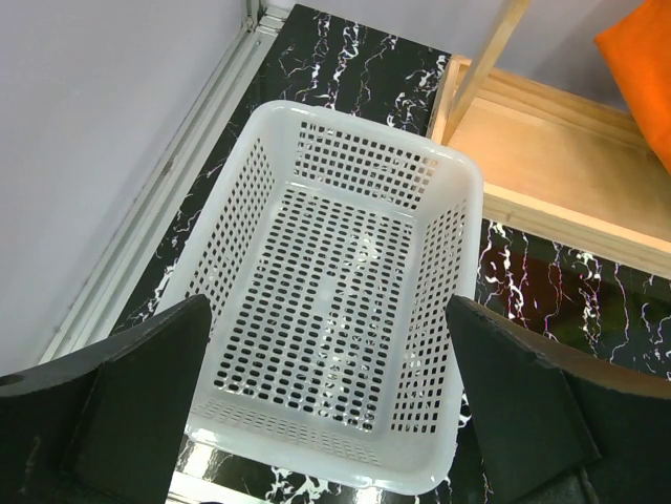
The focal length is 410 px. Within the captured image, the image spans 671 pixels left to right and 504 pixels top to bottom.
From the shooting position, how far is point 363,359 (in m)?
0.452

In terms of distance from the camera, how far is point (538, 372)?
88 mm

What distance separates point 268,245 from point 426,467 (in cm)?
28.9

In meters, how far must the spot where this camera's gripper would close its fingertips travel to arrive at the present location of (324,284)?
0.327

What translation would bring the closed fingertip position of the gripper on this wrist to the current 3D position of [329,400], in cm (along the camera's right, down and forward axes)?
(-0.6, 13.0, 27.2)

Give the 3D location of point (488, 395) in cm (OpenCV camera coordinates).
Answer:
(4.3, 4.0, 11.6)

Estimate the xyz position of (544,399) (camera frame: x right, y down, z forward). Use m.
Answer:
(0.044, 0.030, 0.085)

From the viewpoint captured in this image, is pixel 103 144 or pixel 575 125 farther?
pixel 575 125

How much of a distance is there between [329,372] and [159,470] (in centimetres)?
33.8

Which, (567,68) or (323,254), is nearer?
(323,254)

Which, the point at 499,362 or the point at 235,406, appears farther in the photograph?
the point at 235,406

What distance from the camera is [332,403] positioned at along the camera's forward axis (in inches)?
16.54

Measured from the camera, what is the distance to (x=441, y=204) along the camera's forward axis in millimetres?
486

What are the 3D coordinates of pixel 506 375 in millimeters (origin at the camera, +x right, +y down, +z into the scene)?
(43, 30, 103)

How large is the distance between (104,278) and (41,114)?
0.624 ft

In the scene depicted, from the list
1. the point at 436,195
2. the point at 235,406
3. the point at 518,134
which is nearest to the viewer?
the point at 235,406

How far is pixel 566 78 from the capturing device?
676mm

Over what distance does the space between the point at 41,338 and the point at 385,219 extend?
0.418 m

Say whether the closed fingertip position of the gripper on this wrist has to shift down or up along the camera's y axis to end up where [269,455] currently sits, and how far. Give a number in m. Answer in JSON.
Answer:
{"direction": "down", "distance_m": 0.131}

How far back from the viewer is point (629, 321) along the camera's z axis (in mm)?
517

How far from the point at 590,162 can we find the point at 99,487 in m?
0.720

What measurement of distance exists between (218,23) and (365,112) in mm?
260

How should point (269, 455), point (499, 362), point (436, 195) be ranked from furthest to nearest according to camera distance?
point (436, 195) > point (269, 455) > point (499, 362)

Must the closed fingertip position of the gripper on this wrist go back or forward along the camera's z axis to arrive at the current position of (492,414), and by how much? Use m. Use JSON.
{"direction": "back", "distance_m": 0.037}

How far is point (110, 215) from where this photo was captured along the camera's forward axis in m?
0.498

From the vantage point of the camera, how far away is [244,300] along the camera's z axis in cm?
45.4

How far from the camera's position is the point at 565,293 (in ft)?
1.711
